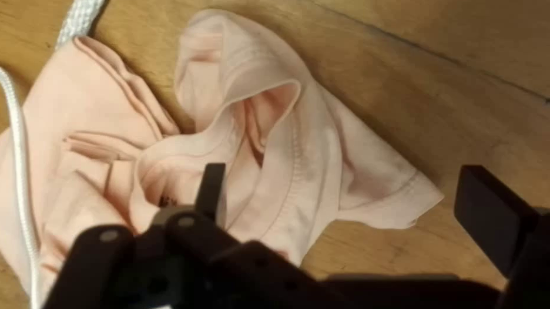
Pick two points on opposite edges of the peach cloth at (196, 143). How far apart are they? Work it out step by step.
Physical size ≈ 19.5 cm
Opposite edges: (29, 164), (364, 123)
Apparent size = sqrt((364 - 29)^2 + (164 - 123)^2) = 337 px
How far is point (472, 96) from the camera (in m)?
0.22
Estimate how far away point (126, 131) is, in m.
0.25
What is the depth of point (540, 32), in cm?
21.0
